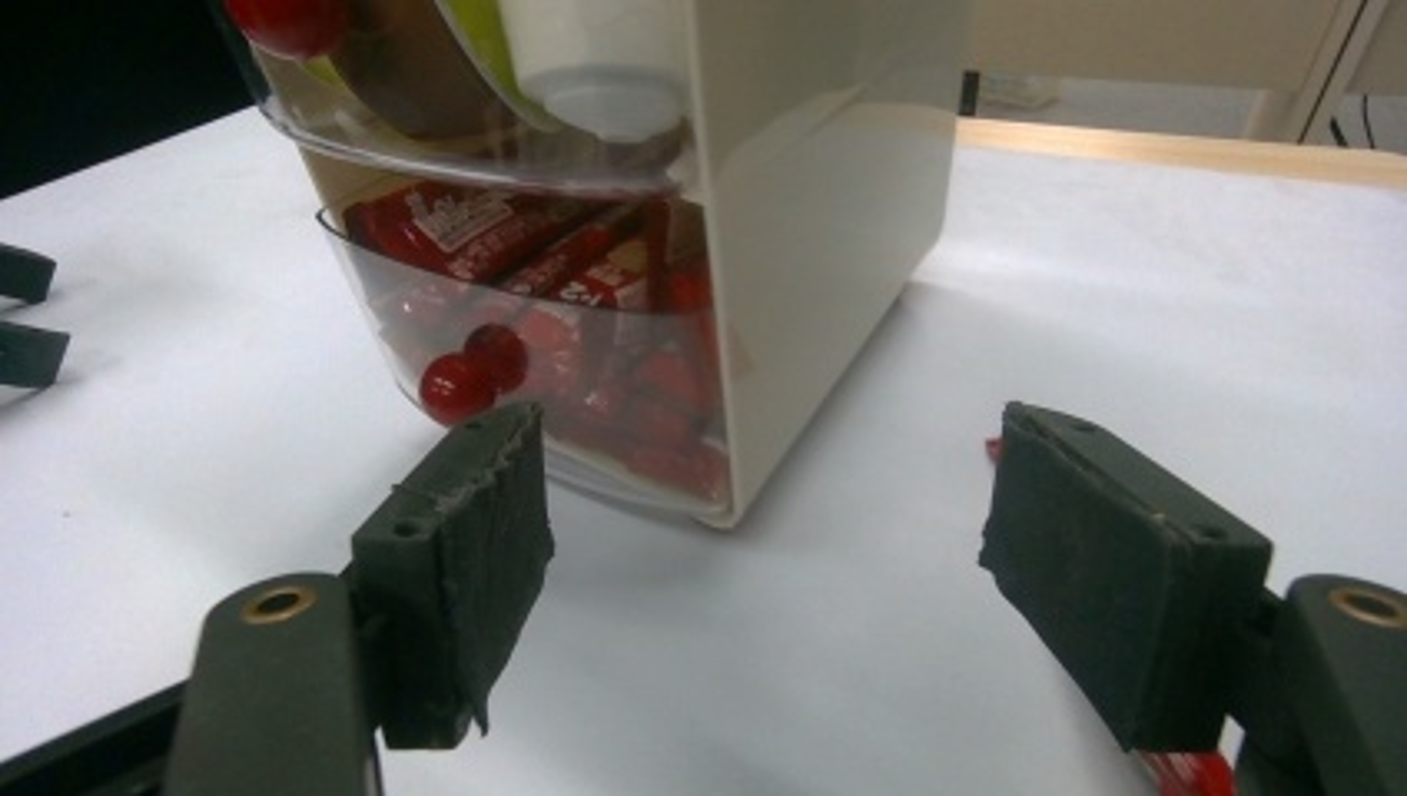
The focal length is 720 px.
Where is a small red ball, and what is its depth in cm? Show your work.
Pixel: (456, 389)
Edges: (424, 400), (488, 372)
Size in the image = sqrt((488 - 424)^2 + (400 - 372)^2) = 70 px
Real size ≈ 1.5 cm
Distance from the camera = focal length * real size / size in the image = 720 * 1.5 / 70 = 15.4 cm
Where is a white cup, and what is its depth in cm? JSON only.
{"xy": [598, 48], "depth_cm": 11.4}
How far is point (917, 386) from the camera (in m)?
0.236
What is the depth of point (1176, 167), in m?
0.338
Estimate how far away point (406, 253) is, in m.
0.189
